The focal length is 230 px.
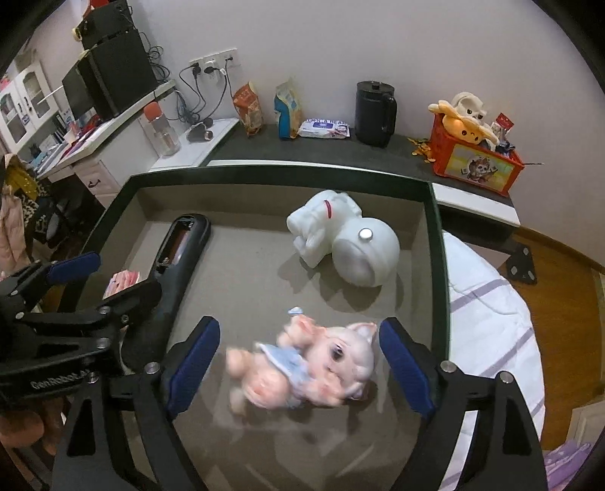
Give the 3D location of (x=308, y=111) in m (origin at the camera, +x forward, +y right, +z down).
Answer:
(0.816, 0.044, -0.603)

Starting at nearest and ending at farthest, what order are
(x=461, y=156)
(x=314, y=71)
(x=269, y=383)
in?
(x=269, y=383) → (x=461, y=156) → (x=314, y=71)

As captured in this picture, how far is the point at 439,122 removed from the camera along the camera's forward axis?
572 millimetres

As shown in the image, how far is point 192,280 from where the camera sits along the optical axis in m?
0.18

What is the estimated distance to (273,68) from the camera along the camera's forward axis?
2.207 ft

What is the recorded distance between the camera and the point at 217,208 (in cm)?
19.9

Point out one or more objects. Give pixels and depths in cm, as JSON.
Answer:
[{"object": "blue dress", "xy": [303, 373], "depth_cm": 9.9}]

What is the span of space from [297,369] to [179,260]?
0.13 m

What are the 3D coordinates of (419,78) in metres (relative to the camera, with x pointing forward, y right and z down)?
(0.551, 0.428, -0.636)

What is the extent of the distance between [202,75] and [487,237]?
130.6 cm

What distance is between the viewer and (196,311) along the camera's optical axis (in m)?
0.16

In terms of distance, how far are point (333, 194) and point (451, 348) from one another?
0.13m

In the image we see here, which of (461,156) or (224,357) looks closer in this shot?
(224,357)

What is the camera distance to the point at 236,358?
10.1 cm

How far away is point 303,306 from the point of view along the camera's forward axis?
0.16 meters

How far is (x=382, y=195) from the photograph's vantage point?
152 millimetres

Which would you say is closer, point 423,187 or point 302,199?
point 423,187

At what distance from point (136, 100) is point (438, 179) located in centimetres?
121.3
